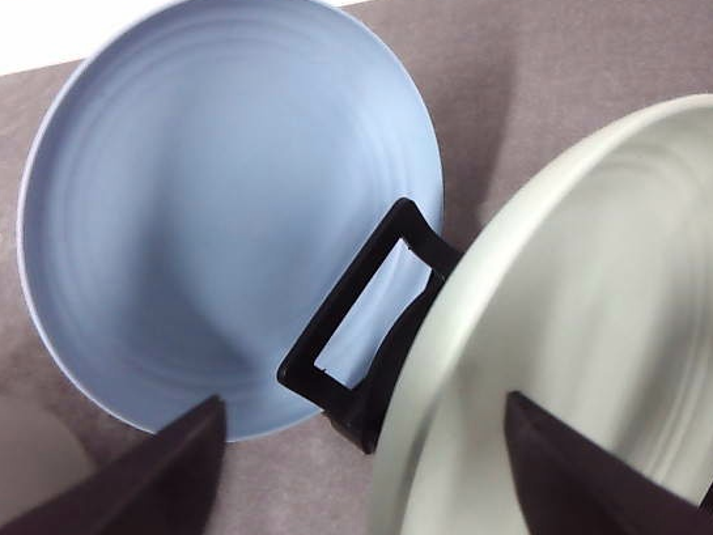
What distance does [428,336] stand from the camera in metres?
0.124

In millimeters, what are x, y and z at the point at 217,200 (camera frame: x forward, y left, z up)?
(273, 64, 31)

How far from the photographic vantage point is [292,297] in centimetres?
30.7

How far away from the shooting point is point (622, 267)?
189 mm

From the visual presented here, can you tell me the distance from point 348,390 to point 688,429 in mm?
150

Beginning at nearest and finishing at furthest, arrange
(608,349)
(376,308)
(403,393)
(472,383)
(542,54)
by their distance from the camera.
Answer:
(403,393) → (472,383) → (608,349) → (376,308) → (542,54)

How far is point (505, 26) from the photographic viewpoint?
40.5 cm

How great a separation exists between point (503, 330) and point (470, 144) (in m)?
0.244

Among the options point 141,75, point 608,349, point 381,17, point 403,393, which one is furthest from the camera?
point 381,17

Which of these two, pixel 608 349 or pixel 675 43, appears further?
pixel 675 43

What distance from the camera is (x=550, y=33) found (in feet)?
1.276

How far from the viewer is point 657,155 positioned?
166 mm

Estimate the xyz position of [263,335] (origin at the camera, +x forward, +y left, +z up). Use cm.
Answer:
(30.3, 4.8, -3.5)

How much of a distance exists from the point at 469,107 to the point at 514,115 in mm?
31

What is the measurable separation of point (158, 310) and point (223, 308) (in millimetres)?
33

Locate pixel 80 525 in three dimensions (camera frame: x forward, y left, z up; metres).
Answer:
(0.074, 0.034, -0.032)

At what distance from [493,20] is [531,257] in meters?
0.313

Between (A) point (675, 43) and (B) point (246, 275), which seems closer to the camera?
(B) point (246, 275)

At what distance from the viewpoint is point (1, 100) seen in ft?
2.036

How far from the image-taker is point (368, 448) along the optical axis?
30.2 centimetres

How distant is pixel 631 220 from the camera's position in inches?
7.13

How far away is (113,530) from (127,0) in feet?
1.785
